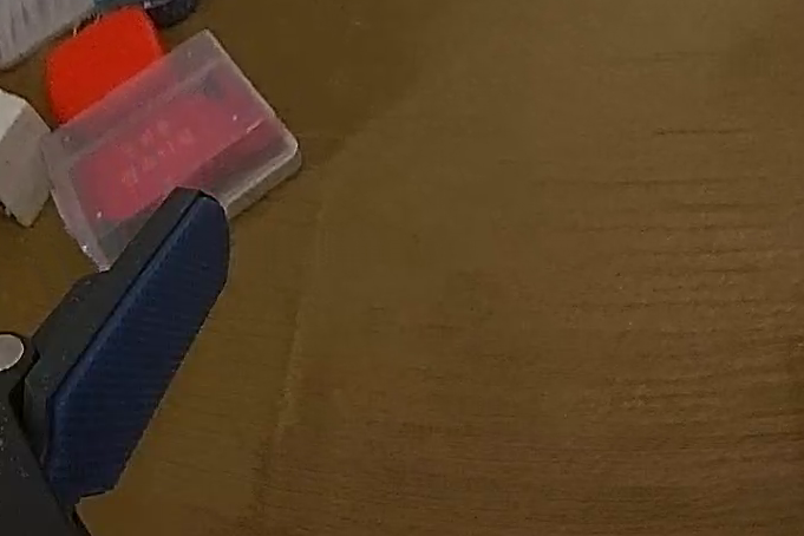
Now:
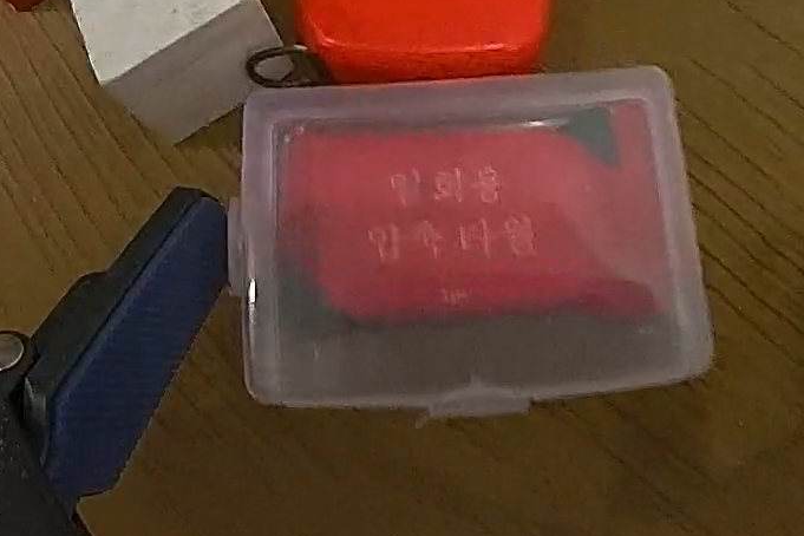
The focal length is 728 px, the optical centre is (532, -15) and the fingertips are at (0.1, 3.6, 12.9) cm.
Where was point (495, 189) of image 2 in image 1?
[167, 127]
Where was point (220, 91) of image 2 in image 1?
[37, 180]
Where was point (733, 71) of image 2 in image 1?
[277, 45]
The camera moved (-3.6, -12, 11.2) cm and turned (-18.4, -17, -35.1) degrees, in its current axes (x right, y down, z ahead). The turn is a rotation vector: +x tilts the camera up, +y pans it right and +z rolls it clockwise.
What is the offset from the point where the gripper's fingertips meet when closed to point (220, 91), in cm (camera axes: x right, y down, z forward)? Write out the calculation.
In image 1: (37, 180)
Lens distortion: too large to triangulate
Estimated depth ≈ 14.4 cm
Right of the camera ≈ -6.7 cm
Down from the camera ≈ 2.3 cm
From the fingertips = (right, down, depth) - fingertips = (-6.7, 2.3, 14.4) - (0.1, 3.6, 12.9) = (-6.8, -1.3, 1.5) cm
Between the fingers? no
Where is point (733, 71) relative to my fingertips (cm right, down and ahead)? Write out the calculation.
In image 1: (277, 45)
Lens distortion: small
Without the rotation = (277, 45) rotated by (18.4, 17, 35.1) degrees = (567, -271)
Disparity in y = -271 - 71 = -342 px
Pixels from centre = -271 - (-15) = -256 px
Depth = (focal length * move down - pixels from centre * move ahead) / disparity = (728 * (-12) - (-256) * 11.2) / (-342) = (-8736 - (-2867.2)) / (-342) = -5868.8 / (-342) = 17.2 cm
Right of the camera ≈ 4.9 cm
Down from the camera ≈ 2.1 cm
From the fingertips = (right, down, depth) - fingertips = (4.9, 2.1, 17.2) - (0.1, 3.6, 12.9) = (4.8, -1.5, 4.3) cm
Between the fingers? no
